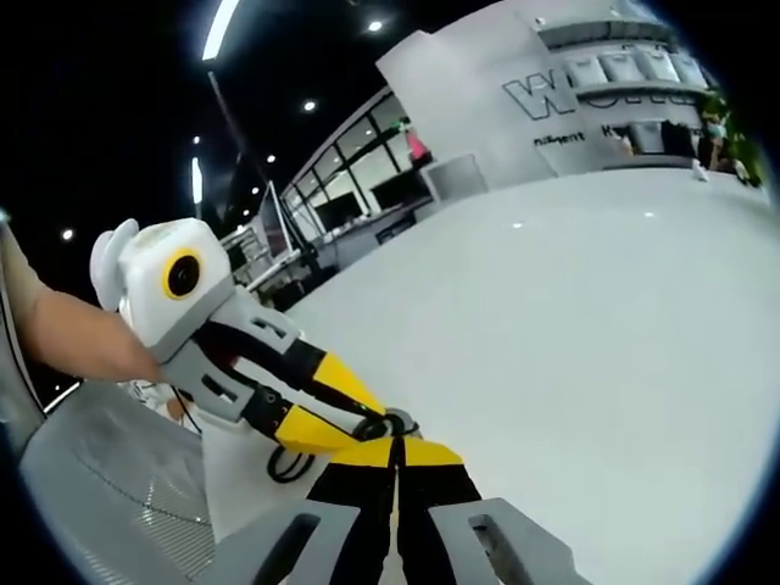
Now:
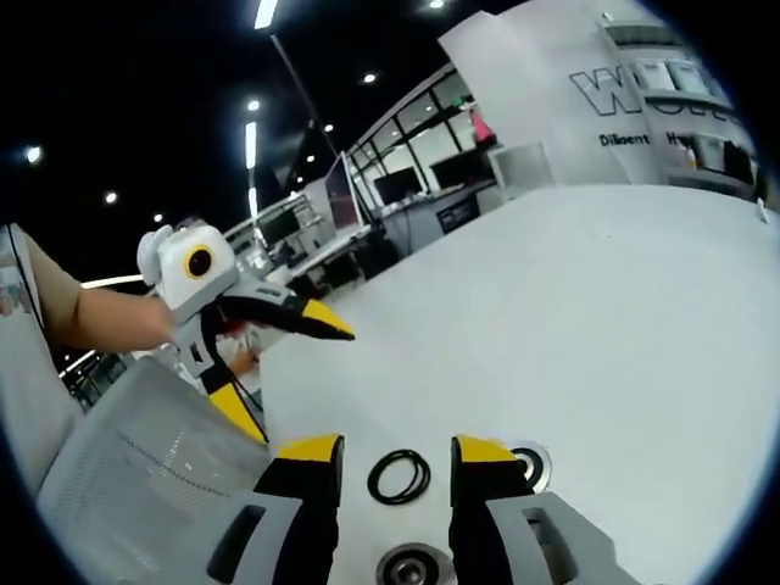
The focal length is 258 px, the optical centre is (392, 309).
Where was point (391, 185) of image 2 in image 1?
[334, 212]
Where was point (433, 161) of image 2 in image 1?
[373, 184]
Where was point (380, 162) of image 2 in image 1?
[323, 190]
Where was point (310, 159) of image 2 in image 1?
[254, 191]
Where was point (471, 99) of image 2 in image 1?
[407, 120]
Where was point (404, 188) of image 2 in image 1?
[344, 213]
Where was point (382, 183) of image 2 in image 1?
[324, 210]
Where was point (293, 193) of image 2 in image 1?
[239, 227]
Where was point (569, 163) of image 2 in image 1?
[505, 171]
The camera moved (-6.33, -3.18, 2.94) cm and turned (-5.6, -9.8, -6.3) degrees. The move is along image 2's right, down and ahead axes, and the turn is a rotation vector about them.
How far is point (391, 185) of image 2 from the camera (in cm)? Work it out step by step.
Match in image 1: (334, 212)
Lens distortion: too large to triangulate
Depth by eye ≈ 239.4 cm
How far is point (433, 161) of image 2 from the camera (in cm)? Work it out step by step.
Match in image 1: (373, 184)
Lens distortion: too large to triangulate
Depth by eye ≈ 327.2 cm
